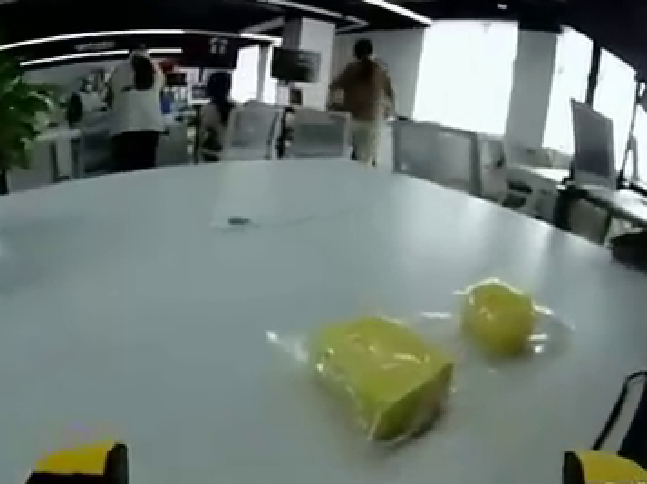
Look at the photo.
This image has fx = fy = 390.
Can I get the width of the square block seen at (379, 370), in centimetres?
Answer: About 10.0 cm
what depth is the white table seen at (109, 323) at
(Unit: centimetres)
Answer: About 30.4 cm
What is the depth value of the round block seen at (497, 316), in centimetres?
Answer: About 35.8 cm
